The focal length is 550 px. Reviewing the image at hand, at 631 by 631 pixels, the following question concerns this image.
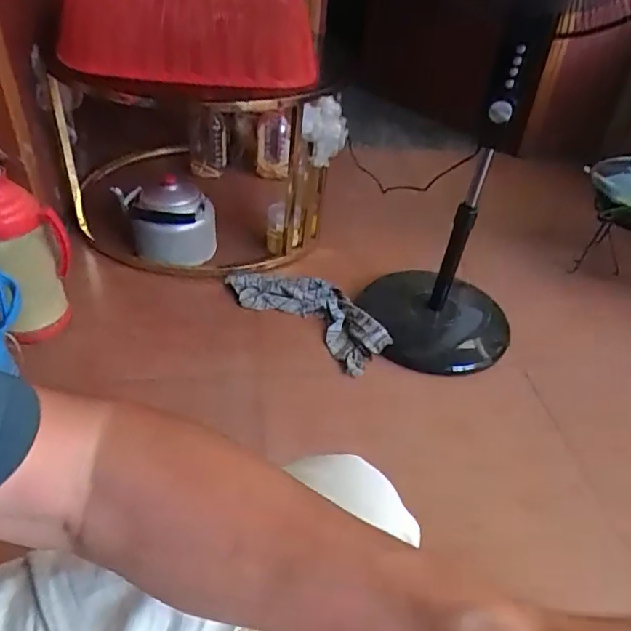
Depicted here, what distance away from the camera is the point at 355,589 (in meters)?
0.257

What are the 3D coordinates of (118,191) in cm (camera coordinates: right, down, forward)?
(-48.7, -30.7, 135.8)

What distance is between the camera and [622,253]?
4.726 ft

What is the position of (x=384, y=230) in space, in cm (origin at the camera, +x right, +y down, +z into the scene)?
(18.5, -22.8, 147.8)

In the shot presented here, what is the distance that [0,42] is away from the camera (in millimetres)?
995

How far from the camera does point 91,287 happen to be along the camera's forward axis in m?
1.390

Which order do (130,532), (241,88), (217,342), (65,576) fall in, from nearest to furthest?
(130,532) → (65,576) → (241,88) → (217,342)

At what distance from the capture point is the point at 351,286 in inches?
63.90

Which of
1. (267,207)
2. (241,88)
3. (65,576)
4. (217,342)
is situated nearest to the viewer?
(65,576)

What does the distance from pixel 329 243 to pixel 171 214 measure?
18.80 inches

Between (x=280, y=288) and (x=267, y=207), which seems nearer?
(x=280, y=288)

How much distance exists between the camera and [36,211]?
1.000 m

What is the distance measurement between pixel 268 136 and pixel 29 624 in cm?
138.4

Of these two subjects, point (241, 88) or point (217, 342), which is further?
point (217, 342)

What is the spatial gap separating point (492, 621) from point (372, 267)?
1371mm

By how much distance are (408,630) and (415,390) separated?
3.137ft

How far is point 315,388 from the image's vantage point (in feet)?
3.959

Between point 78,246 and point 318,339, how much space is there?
65.9 centimetres

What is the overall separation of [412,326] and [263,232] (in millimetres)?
467

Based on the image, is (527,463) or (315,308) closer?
(527,463)

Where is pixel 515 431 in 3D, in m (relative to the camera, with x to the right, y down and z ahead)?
(0.426, 0.247, 1.167)

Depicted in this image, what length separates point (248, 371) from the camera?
1244mm

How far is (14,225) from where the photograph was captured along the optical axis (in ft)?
3.259
